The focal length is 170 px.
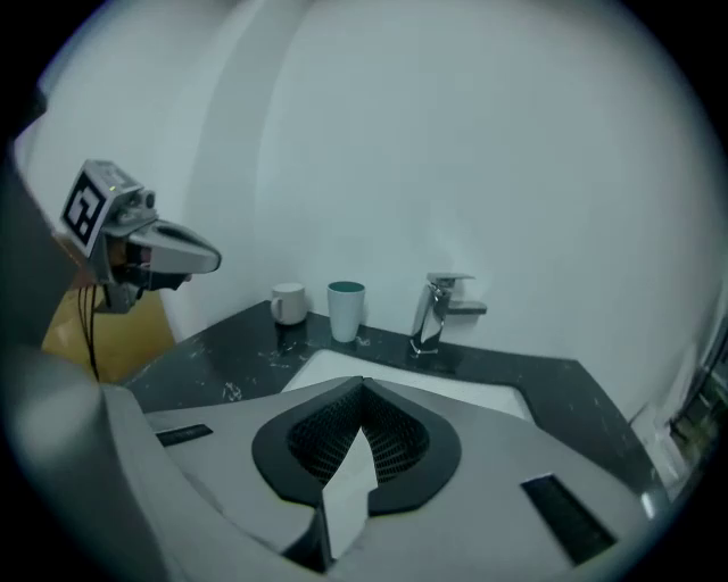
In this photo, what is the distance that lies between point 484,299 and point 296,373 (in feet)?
1.512

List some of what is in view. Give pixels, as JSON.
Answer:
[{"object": "white strip", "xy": [346, 490]}]

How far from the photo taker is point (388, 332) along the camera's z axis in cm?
45.4

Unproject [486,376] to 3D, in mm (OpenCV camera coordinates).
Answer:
(266, 193, 304)

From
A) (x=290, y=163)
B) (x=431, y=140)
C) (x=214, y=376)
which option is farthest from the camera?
(x=290, y=163)

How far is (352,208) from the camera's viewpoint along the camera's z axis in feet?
1.336

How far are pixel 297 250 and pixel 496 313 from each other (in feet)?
1.889

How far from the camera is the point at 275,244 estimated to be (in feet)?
1.592

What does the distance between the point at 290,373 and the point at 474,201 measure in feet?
1.769

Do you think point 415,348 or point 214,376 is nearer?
point 214,376

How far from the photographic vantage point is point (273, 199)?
44.2cm

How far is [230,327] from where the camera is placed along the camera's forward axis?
15.59 inches

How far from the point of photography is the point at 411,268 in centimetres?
41.6

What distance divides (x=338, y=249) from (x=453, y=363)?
40.0 cm

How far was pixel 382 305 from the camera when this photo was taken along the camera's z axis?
460mm

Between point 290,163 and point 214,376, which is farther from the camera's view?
point 290,163

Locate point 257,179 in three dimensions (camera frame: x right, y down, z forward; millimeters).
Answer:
(-335, -346, 436)

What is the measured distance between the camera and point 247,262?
1.644 ft
